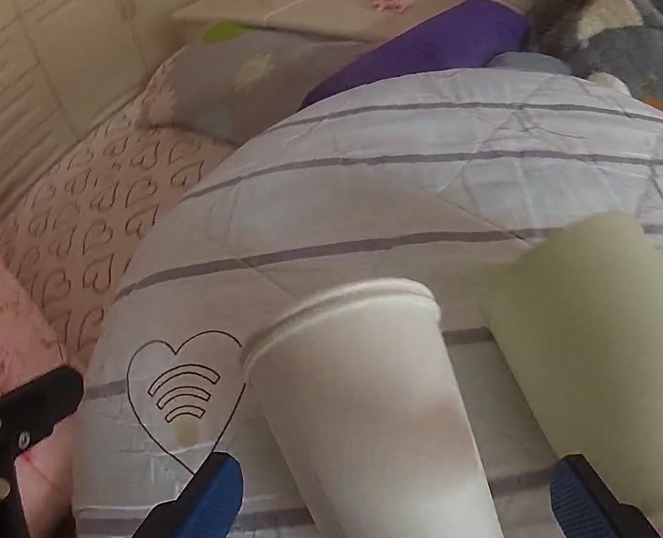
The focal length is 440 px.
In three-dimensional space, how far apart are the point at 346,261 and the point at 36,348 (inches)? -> Approx. 22.7 inches
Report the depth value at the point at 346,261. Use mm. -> Approx. 227 millimeters
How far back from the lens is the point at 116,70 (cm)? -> Approx. 156.6 centimeters
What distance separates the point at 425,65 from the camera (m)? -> Approx. 0.646 meters
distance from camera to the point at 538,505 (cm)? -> Approx. 14.4 centimeters
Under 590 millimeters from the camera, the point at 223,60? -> No
